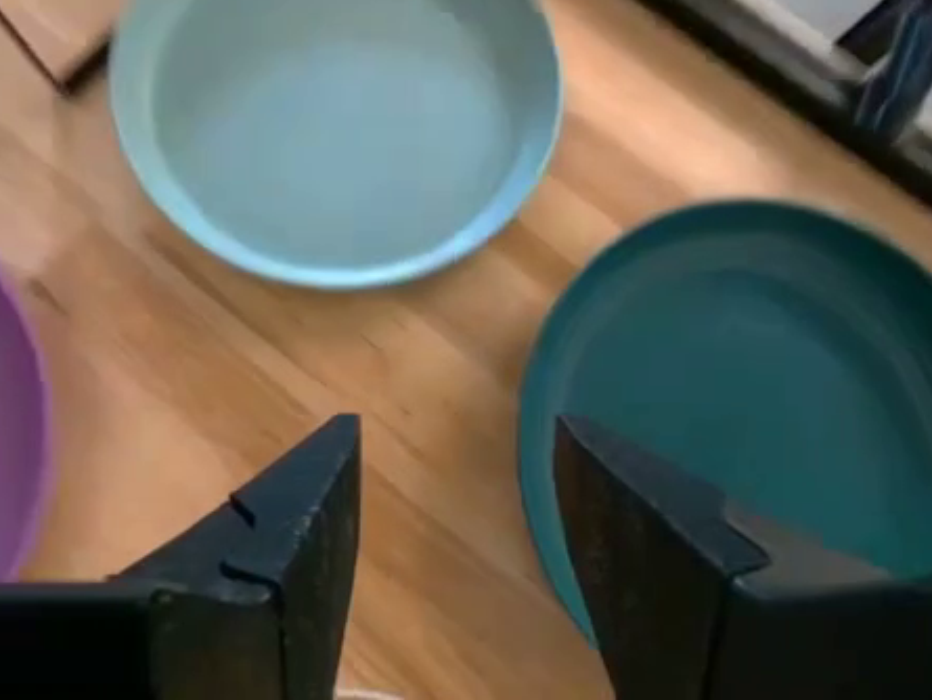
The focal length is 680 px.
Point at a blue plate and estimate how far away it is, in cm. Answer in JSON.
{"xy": [334, 74], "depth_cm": 30.1}
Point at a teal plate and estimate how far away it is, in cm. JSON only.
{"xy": [757, 342], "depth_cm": 28.1}
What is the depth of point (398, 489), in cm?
26.7
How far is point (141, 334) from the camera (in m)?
0.272
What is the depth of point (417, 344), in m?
0.280
